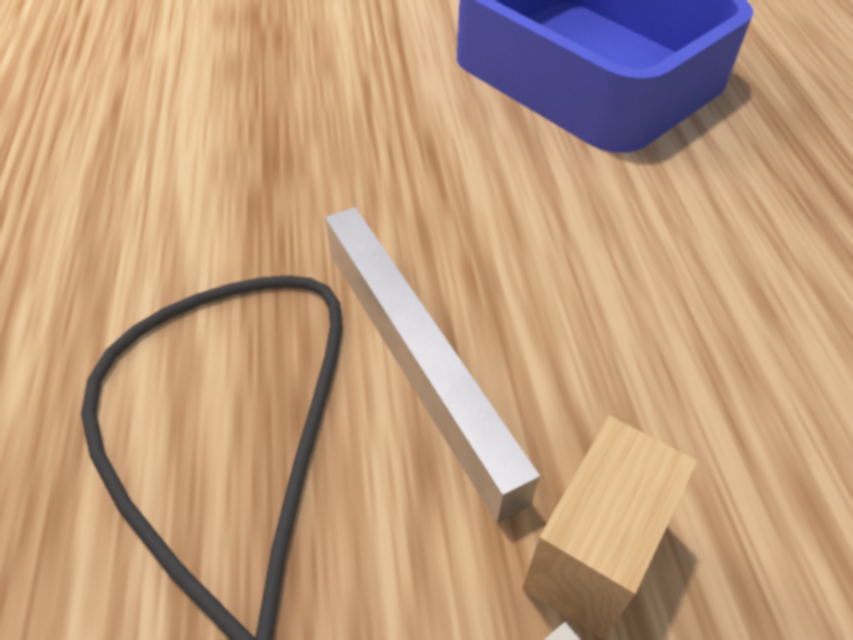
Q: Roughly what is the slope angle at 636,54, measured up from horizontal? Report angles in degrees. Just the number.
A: 0
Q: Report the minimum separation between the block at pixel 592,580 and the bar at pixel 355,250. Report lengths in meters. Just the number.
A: 0.012
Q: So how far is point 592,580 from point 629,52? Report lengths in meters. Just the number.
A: 0.349
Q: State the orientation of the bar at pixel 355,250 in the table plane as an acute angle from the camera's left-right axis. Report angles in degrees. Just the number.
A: 62
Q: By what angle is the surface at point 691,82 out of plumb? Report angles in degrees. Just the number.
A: 0
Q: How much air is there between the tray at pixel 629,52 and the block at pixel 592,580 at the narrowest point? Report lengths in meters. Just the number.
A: 0.198
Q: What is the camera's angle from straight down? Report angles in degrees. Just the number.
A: 39
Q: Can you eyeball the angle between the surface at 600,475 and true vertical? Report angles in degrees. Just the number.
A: 90
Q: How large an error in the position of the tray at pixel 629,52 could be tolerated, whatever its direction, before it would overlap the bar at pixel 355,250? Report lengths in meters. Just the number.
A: 0.142
